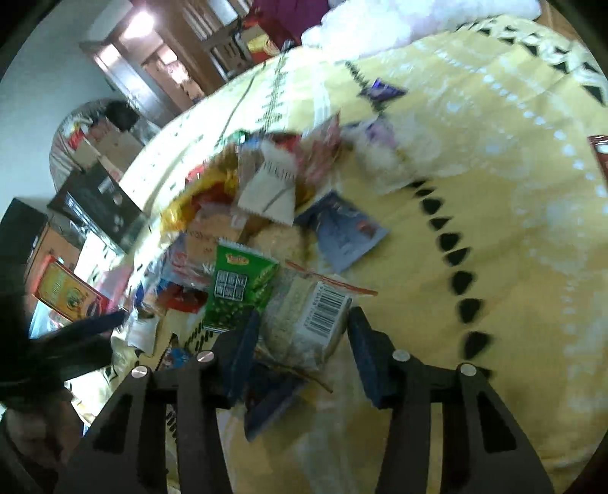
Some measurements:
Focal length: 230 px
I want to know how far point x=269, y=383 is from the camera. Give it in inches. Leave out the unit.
4.9
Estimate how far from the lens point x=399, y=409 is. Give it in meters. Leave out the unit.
0.050
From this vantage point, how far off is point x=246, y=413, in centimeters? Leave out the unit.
11.2
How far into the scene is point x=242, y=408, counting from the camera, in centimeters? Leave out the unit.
13.1
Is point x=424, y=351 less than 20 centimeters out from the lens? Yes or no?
Yes
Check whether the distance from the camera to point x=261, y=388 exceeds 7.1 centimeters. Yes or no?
Yes
